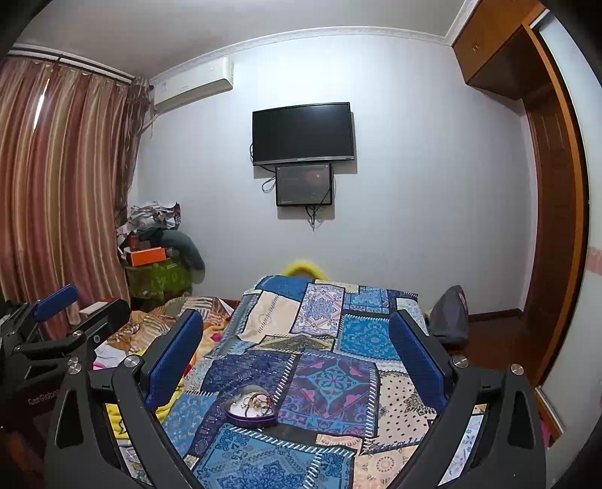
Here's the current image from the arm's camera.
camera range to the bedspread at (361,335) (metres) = 0.75
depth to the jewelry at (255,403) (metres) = 0.37
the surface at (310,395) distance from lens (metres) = 0.42
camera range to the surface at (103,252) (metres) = 1.43
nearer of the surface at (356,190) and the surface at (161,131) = surface at (356,190)
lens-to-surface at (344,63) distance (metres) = 1.36
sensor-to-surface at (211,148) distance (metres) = 1.71
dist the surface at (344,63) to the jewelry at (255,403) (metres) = 2.06
